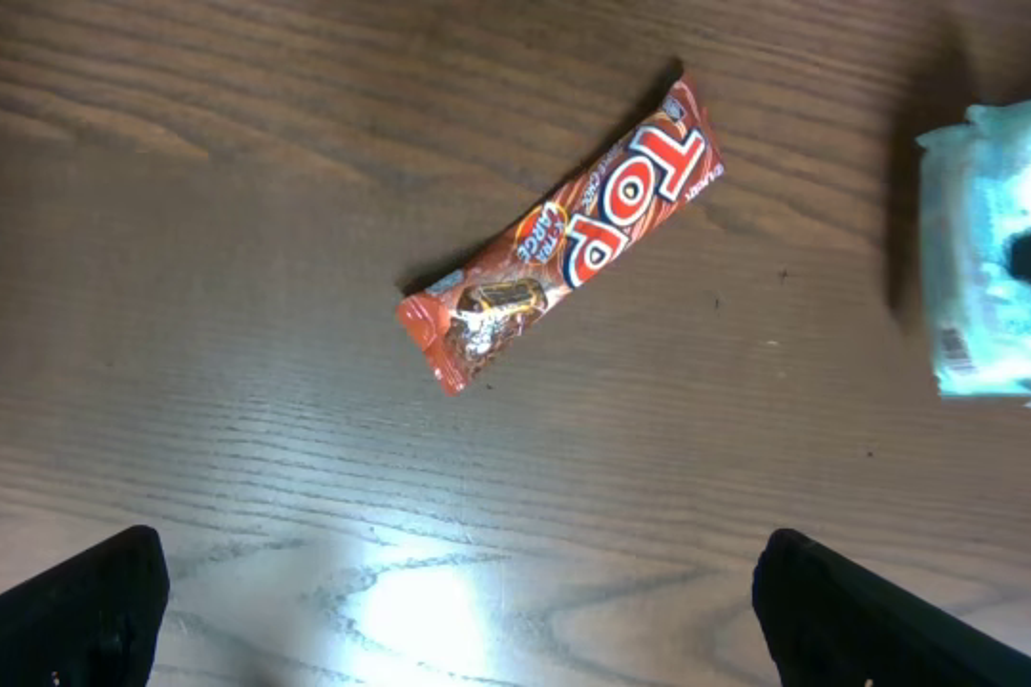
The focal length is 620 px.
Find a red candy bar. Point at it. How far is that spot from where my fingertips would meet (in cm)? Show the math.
Where the fingertips would meet: at (451, 564), depth ≈ 9.5 cm
Red candy bar: at (483, 304), depth ≈ 28.2 cm
Forward = object depth - fingertip depth = 28.2 - 9.5 = 18.7 cm
Right of the fingertips ≈ 1.3 cm
Down from the fingertips ≈ -5.2 cm
Total distance = sqrt(forward^2 + right^2 + down^2) = sqrt(18.7^2 + 1.3^2 + (-5.2)^2) = 19.5 cm
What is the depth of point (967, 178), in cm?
27.7
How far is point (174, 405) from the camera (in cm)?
29.9
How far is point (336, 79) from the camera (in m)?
0.28
